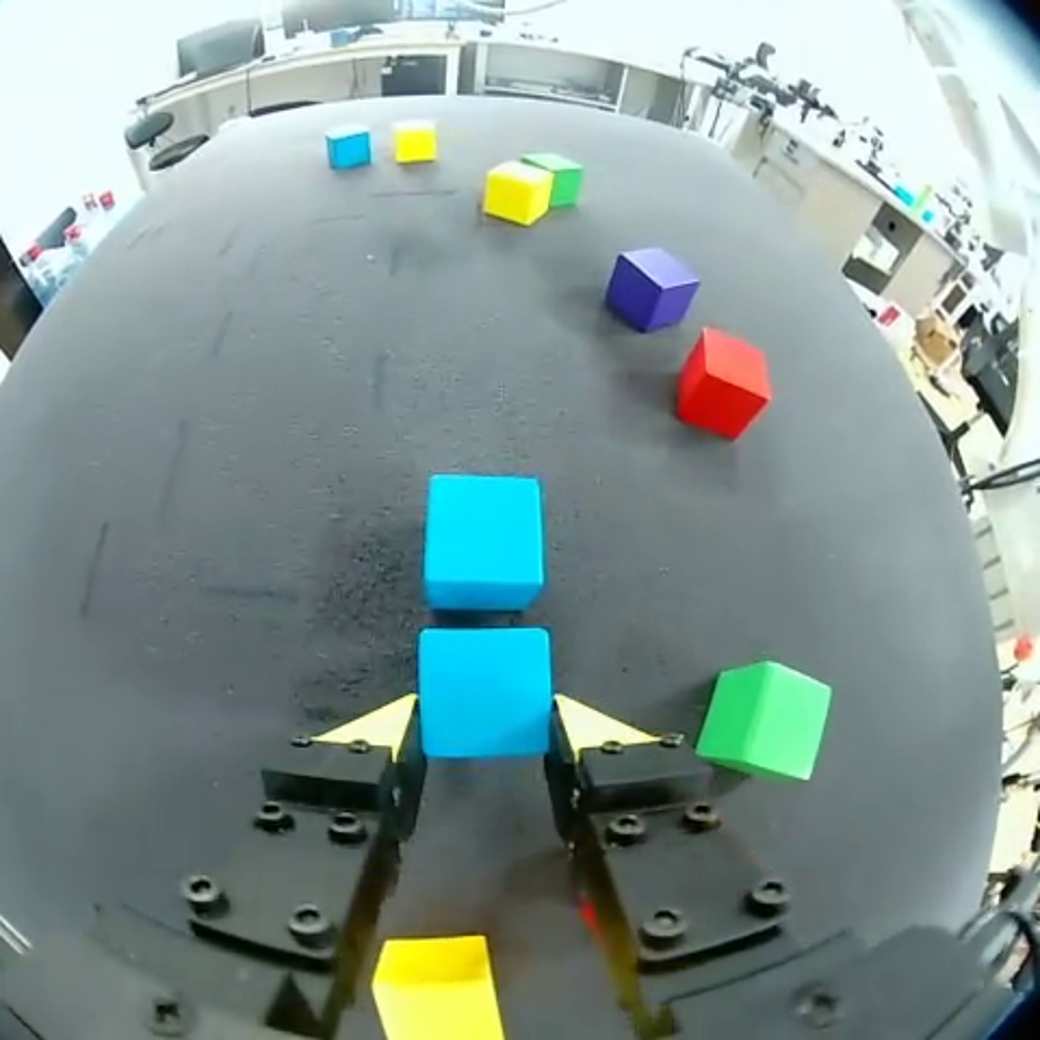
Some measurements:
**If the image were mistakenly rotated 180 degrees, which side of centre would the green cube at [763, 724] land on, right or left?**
Left.

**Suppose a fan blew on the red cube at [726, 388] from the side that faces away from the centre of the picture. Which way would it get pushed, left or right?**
Left.

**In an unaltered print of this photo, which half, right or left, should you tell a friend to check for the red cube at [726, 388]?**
Right.

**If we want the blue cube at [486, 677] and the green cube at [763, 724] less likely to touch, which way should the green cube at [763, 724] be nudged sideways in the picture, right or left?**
Right.

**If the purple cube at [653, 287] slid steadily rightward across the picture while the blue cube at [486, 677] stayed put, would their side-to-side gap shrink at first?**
No.

